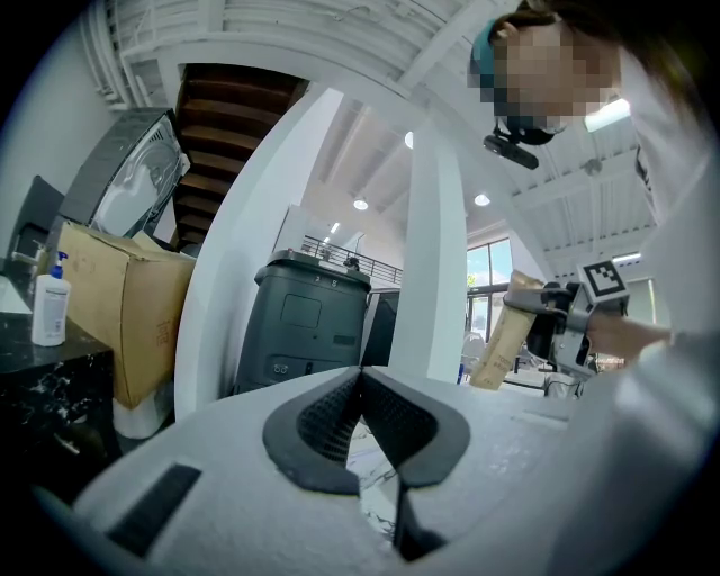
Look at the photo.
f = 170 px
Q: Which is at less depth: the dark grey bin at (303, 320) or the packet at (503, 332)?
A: the packet
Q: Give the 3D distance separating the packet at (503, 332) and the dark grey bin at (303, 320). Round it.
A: approximately 0.67 meters
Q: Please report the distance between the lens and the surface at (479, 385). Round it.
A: approximately 0.20 meters
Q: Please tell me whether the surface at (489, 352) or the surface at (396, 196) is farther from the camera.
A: the surface at (396, 196)
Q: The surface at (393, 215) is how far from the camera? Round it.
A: approximately 6.08 meters
